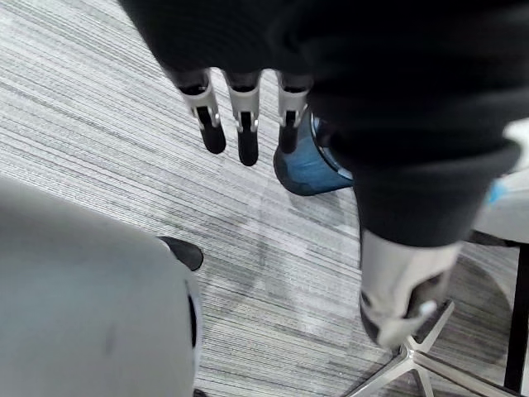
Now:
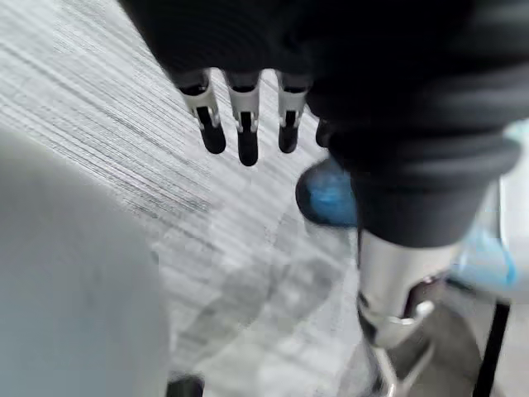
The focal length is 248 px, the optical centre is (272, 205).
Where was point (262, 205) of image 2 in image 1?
[239, 182]
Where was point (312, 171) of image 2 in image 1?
hidden
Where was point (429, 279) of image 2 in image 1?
on the gripper
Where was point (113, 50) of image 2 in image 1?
[64, 51]
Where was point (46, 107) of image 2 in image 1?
[9, 117]
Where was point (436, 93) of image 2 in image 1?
on the gripper
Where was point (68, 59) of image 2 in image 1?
[23, 68]
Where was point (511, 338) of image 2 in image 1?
out of view
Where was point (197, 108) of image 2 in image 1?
on the gripper
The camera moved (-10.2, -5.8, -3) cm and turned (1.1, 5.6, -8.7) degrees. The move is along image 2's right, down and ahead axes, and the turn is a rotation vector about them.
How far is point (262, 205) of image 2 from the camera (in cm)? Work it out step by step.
Same point in image 1: (239, 182)
Lens distortion: small
Corrected for the turn = (239, 182) rotated by (-1.1, -5.6, 8.7) degrees = (218, 180)
Disparity in x = 218 - 262 = -44 px
Pixels from centre = 218 - 272 = -54 px
Depth = (focal length * move right - pixels from centre * move ahead) / disparity = (248 * (-10.2) - (-54) * (-3)) / (-44) = (-2529.6 - 162) / (-44) = -2691.6 / (-44) = 61.2 cm
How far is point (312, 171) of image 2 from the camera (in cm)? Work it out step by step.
Same point in image 1: hidden, so can't triangulate
Depth by eye ≈ 63.4 cm
